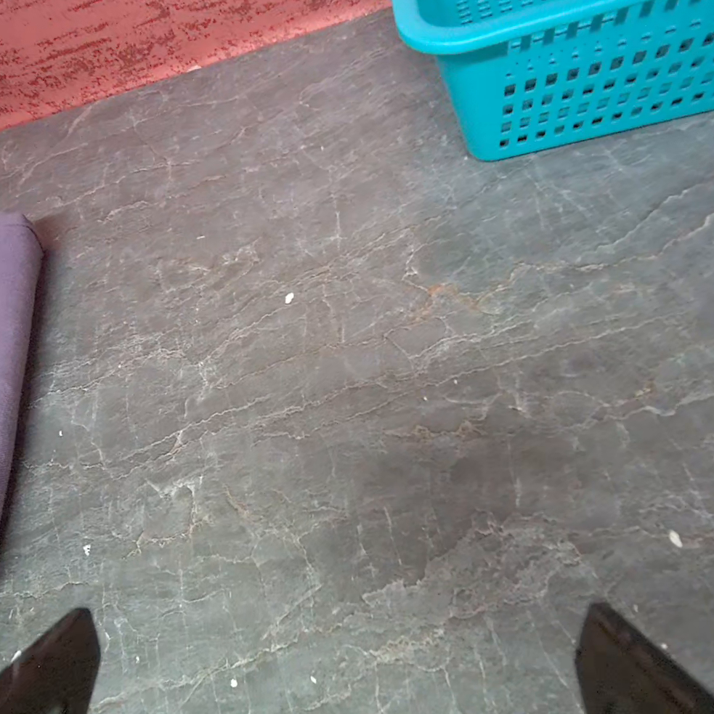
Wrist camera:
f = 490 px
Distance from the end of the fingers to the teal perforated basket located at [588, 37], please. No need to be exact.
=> Around 274 millimetres
